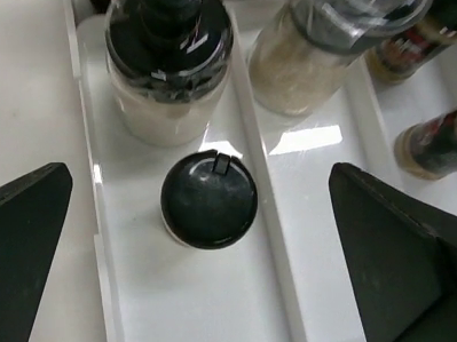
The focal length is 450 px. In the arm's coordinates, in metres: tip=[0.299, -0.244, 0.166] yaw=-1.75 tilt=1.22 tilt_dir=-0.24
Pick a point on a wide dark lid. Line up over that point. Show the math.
Wide dark lid: pixel (210, 189)
Where the gripper would land: (187, 193)
Offset right in the image: about 0.010 m
Offset up in the image: about 0.002 m
Image right, in the arm's axes = (cos(yaw), sin(yaw)) = (cos(-1.75), sin(-1.75)) = (-0.178, -0.984)
Image up, in the arm's axes = (-sin(yaw), cos(yaw)) = (0.984, -0.178)
Move = offset right * image right + offset up * image up = 0.010 * (-0.178, -0.984) + 0.002 * (0.984, -0.178) = (0.000, -0.010) m
Target = tip + move = (0.299, -0.244) + (0.000, -0.010) = (0.299, -0.254) m
Distance to move = sqrt(0.000^2 + (-0.010)^2) = 0.010 m
Lined up before moving (within 0.02 m)? 0.010 < 0.02, so yes
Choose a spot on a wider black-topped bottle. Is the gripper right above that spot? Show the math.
Wider black-topped bottle: pixel (168, 32)
Where the gripper would land: (187, 193)
Offset right in the image: about -0.010 m
Offset up in the image: about 0.061 m
Image right, in the arm's axes = (cos(yaw), sin(yaw)) = (cos(-1.75), sin(-1.75)) = (-0.178, -0.984)
Image up, in the arm's axes = (-sin(yaw), cos(yaw)) = (0.984, -0.178)
Move = offset right * image right + offset up * image up = -0.010 * (-0.178, -0.984) + 0.061 * (0.984, -0.178) = (0.062, -0.001) m
Target = tip + move = (0.299, -0.244) + (0.062, -0.001) = (0.361, -0.245) m
Distance to move = sqrt(0.062^2 + (-0.001)^2) = 0.062 m
Lined up (within 0.02 m)? 0.062 >= 0.02, so no
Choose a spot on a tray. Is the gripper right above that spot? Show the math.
Tray: pixel (301, 332)
Where the gripper would land: (187, 193)
Offset right in the image: about 0.077 m
Offset up in the image: about -0.063 m
Image right, in the arm's axes = (cos(yaw), sin(yaw)) = (cos(-1.75), sin(-1.75)) = (-0.178, -0.984)
Image up, in the arm's axes = (-sin(yaw), cos(yaw)) = (0.984, -0.178)
Move = offset right * image right + offset up * image up = 0.077 * (-0.178, -0.984) + (-0.063) * (0.984, -0.178) = (-0.076, -0.065) m
Target = tip + move = (0.299, -0.244) + (-0.076, -0.065) = (0.223, -0.309) m
Distance to move = sqrt((-0.076)^2 + (-0.065)^2) = 0.100 m
Lined up (within 0.02 m)? 0.100 >= 0.02, so no
